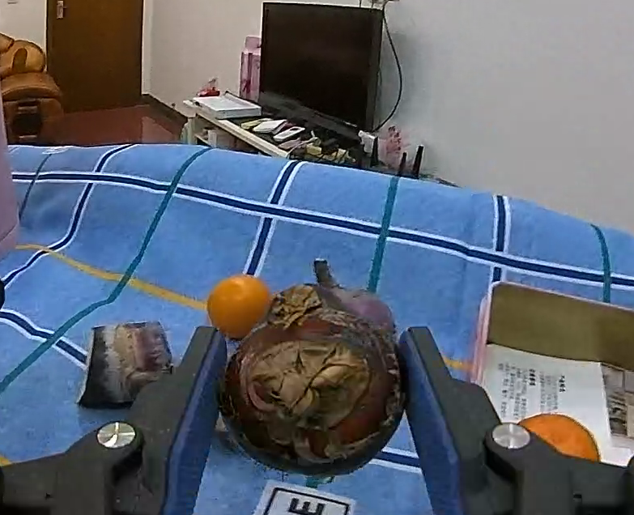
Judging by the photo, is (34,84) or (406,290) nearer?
(406,290)

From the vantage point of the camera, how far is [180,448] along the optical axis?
0.077m

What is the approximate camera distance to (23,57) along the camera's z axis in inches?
115.89

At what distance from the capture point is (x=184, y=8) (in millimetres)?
3181

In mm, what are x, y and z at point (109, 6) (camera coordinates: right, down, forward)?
(-1791, -2129, 3610)

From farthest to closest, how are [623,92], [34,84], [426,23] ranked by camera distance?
1. [34,84]
2. [426,23]
3. [623,92]

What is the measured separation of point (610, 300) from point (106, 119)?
410.2cm

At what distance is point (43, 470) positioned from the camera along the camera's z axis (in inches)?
2.76

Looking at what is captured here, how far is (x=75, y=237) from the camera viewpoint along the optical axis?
0.351m

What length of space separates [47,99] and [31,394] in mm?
3231

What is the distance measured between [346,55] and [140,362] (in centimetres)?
169.5

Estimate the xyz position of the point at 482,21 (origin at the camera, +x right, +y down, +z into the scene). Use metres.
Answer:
(0.521, -0.721, 1.357)

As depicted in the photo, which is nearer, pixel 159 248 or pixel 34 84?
pixel 159 248

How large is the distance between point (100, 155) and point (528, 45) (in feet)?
4.222

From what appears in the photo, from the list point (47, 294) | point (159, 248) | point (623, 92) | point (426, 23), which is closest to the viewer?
point (47, 294)

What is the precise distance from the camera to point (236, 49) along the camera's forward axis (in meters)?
2.654

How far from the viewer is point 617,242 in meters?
0.310

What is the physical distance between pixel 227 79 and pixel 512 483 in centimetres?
300.1

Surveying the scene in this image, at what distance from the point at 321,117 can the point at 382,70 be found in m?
0.302

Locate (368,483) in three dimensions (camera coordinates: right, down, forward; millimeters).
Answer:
(22, 98, 199)

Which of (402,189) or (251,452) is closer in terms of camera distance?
(251,452)

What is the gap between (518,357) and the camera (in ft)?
0.910

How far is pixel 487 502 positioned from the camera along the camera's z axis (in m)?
0.068
